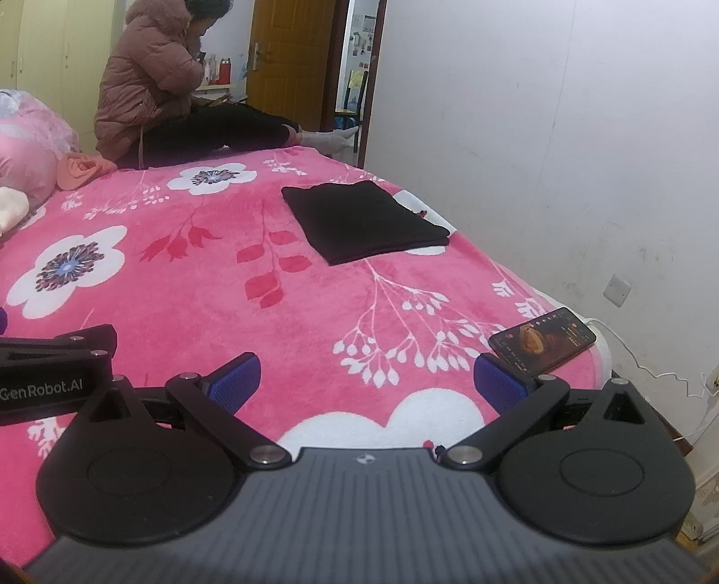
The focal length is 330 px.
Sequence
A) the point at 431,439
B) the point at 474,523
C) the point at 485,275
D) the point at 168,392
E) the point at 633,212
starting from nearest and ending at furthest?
the point at 474,523 < the point at 168,392 < the point at 431,439 < the point at 485,275 < the point at 633,212

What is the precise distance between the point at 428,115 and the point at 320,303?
1420mm

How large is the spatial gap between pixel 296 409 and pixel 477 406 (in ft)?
0.56

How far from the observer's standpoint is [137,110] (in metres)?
0.73

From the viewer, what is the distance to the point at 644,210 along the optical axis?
0.78 metres

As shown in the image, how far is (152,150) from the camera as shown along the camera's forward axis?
2.652 feet

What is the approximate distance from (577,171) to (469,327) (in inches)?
36.90

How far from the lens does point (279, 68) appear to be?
1930 mm

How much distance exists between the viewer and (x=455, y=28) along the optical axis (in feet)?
3.87

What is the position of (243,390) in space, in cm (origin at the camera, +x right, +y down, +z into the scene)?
(-4.7, 4.2, 11.7)

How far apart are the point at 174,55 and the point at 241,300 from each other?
2.736 feet

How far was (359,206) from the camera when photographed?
2.108 feet

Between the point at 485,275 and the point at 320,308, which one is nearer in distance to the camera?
the point at 320,308

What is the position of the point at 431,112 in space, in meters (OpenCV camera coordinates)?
(0.319, -0.821, 1.476)

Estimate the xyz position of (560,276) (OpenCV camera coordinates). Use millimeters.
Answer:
(735, -13, 1125)

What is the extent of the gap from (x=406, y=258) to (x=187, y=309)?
32.2cm

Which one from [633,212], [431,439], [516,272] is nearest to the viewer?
[431,439]

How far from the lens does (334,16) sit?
6.585 ft

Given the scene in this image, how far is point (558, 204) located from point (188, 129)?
1269mm

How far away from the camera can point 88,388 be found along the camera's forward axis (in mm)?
76

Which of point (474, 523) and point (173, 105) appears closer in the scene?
point (474, 523)

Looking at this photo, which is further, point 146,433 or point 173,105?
point 173,105

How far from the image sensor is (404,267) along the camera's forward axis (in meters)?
0.49
